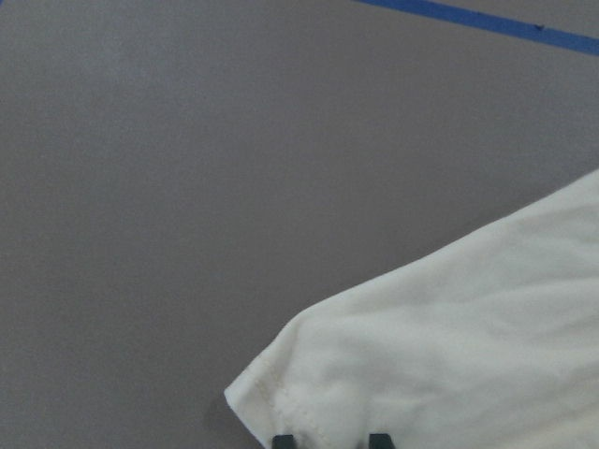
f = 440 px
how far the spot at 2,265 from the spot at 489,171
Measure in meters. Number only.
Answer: 0.210
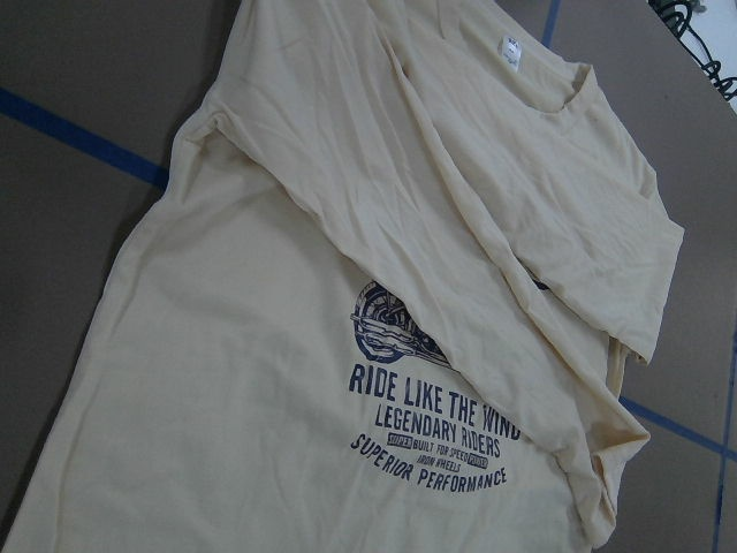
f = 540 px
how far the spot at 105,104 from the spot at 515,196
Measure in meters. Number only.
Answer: 0.272
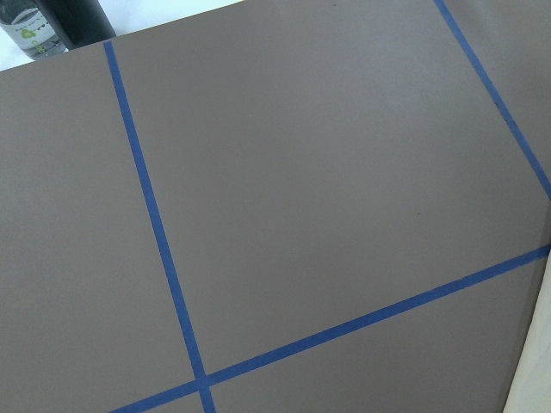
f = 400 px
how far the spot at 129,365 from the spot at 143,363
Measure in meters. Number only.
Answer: 0.013
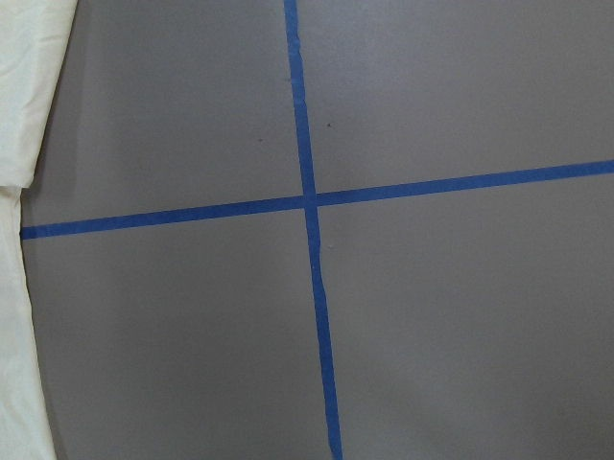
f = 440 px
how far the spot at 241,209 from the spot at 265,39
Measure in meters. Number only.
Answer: 0.134
